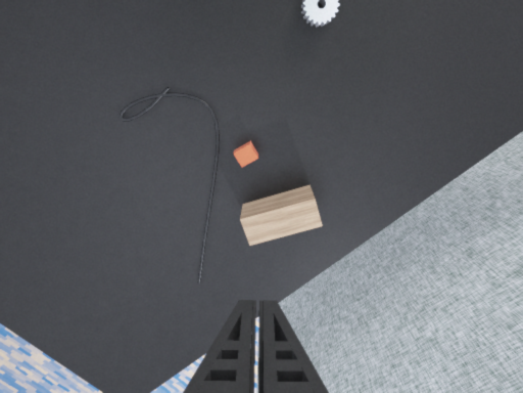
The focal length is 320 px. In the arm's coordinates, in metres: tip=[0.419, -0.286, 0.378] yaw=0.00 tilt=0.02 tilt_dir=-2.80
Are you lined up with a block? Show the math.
Block: pixel (245, 154)
Going straight down, the gripper lands at: (264, 131)
Offset right in the picture ≈ -0.020 m
Offset up in the picture ≈ -0.022 m
Picture right, in the arm's axes = (cos(yaw), sin(yaw)) = (cos(0.00), sin(0.00)) = (1.000, 0.000)
Picture up, in the arm's axes = (-sin(yaw), cos(yaw)) = (0.000, 1.000)
Move = offset right × picture right + offset up × picture up = -0.020 × (1.000, 0.000) + (-0.022) × (0.000, 1.000) = (-0.020, -0.022) m
Target = tip + move = (0.419, -0.286) + (-0.020, -0.022) = (0.399, -0.308) m
Length of the move = √((-0.020)² + (-0.022)²) = 0.030 m
Lined up (within 0.02 m)? 0.030 ≥ 0.02, so no
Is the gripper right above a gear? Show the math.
Gear: pixel (318, 13)
Going straight down, the gripper lands at: (264, 131)
Offset right in the picture ≈ 0.048 m
Offset up in the picture ≈ 0.114 m
Picture right, in the arm's axes = (cos(yaw), sin(yaw)) = (cos(0.00), sin(0.00)) = (1.000, 0.000)
Picture up, in the arm's axes = (-sin(yaw), cos(yaw)) = (0.000, 1.000)
Move = offset right × picture right + offset up × picture up = 0.048 × (1.000, 0.000) + 0.114 × (0.000, 1.000) = (0.048, 0.114) m
Target = tip + move = (0.419, -0.286) + (0.048, 0.114) = (0.467, -0.172) m
Length of the move = √(0.048² + 0.114²) = 0.124 m
Lined up (within 0.02 m)? 0.124 ≥ 0.02, so no
